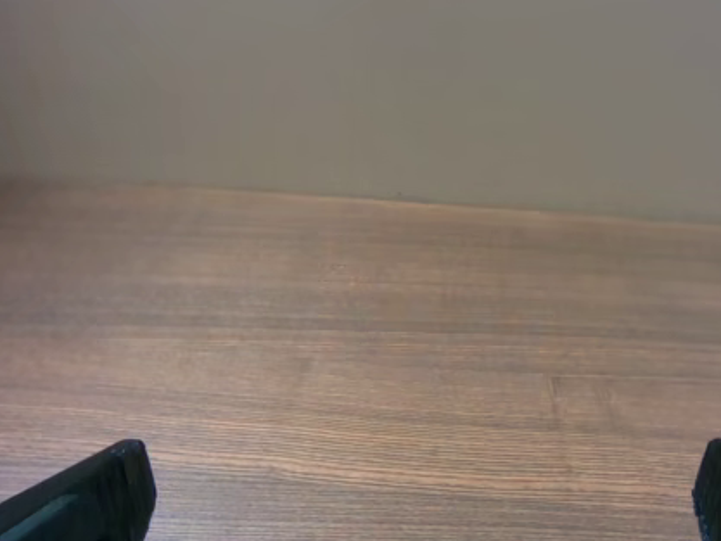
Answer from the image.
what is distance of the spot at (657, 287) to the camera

471 millimeters

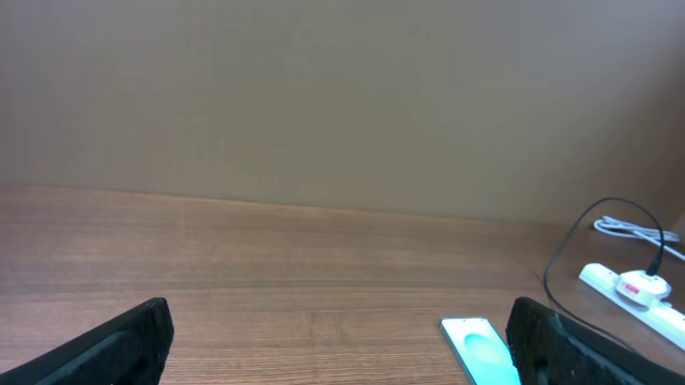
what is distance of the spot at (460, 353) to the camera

393 millimeters

